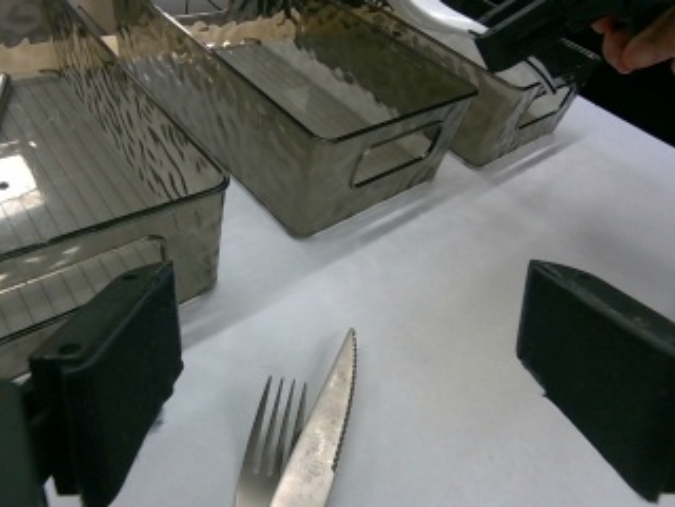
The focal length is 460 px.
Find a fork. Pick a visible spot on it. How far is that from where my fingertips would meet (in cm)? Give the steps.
Where the fingertips would meet: pixel (352, 284), depth ≈ 11.4 cm
Fork: pixel (268, 451), depth ≈ 19.8 cm
Forward = object depth - fingertip depth = 19.8 - 11.4 = 8.4 cm
Right of the fingertips ≈ -2.9 cm
Down from the fingertips ≈ 7.8 cm
Straight-line distance = √(forward² + right² + down²) = √(8.4² + (-2.9)² + 7.8²) = 11.8 cm
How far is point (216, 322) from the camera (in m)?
0.242
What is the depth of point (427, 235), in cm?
32.2
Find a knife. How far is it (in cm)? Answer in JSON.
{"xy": [309, 472], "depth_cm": 18.7}
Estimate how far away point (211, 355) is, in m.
0.228
